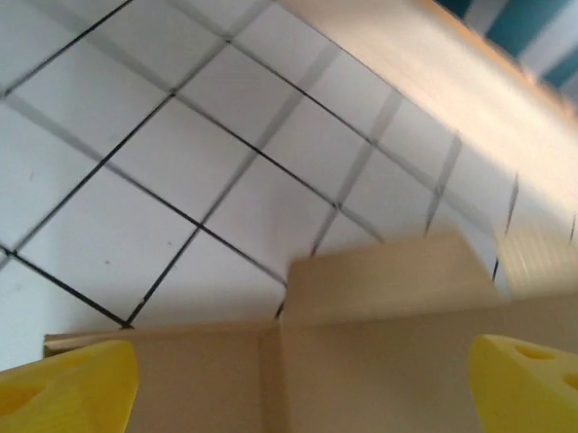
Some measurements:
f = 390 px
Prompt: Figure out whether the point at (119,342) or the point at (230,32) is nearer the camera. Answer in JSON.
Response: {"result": "point at (119,342)"}

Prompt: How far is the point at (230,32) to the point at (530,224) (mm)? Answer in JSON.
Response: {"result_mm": 438}

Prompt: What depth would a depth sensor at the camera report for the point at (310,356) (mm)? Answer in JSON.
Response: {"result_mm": 266}

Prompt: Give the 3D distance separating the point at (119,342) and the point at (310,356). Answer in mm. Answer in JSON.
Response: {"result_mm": 199}

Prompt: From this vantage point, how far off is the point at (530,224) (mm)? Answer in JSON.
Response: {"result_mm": 488}

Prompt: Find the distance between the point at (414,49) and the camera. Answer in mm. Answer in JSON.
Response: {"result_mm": 439}

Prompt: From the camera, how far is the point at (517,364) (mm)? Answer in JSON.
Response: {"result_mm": 74}

